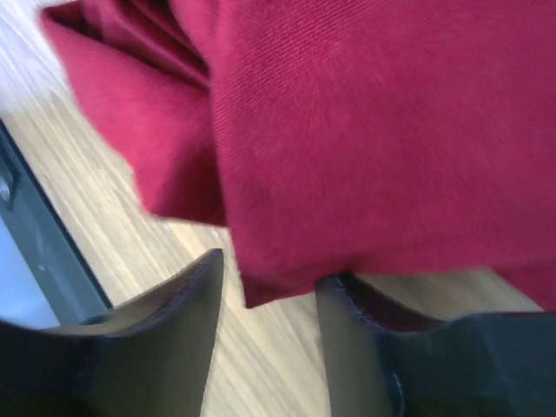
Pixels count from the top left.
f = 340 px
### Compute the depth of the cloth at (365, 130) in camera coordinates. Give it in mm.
78 millimeters

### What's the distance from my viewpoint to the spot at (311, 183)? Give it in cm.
8.5 centimeters

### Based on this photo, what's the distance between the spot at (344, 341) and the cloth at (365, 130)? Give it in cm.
4.9 centimeters

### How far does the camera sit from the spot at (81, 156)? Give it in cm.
28.1 centimeters

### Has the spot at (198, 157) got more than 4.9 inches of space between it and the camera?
no

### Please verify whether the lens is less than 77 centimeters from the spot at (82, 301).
yes

